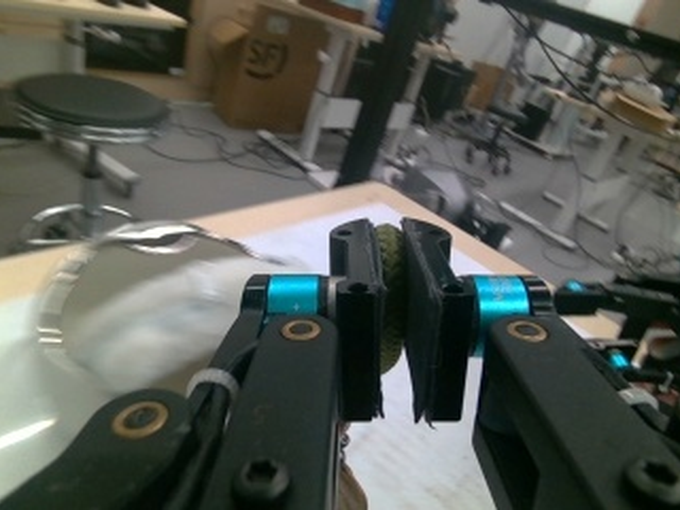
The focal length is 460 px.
is the surface at (77, 281) nearer to camera compared to the surface at (415, 28)
Answer yes or no.
Answer:
yes
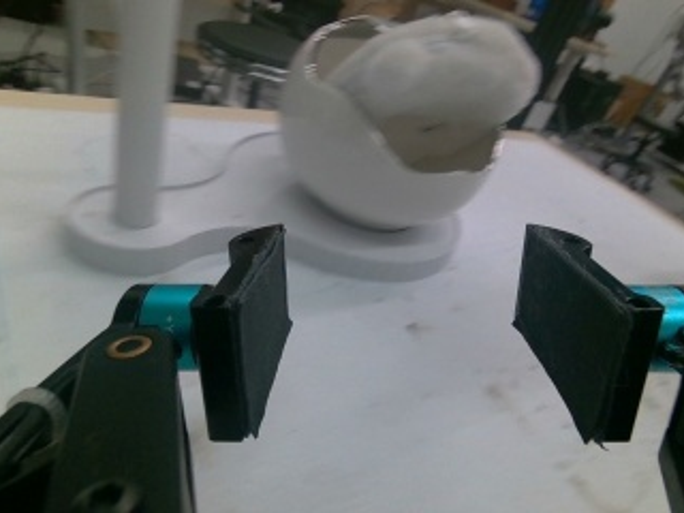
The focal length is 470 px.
is the surface at (362, 150) nearer to camera compared to the surface at (458, 308)
Answer yes or no.
Answer:
yes
